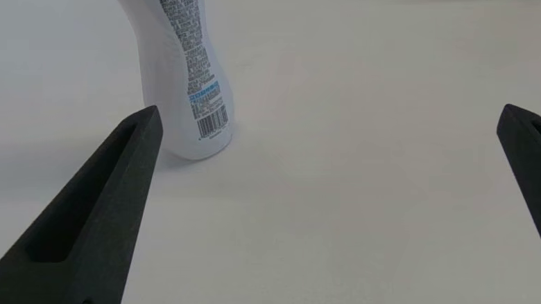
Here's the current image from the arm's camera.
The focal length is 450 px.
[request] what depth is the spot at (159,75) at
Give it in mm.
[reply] Looks like 219 millimetres.
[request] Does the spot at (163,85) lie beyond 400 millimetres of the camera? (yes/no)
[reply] no
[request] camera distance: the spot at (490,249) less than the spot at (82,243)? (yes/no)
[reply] no
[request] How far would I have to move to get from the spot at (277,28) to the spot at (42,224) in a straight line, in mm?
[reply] I'd say 305 millimetres.
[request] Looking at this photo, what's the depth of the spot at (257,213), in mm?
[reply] Roughly 223 millimetres.
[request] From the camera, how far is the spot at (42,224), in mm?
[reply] Estimated at 83 millimetres.
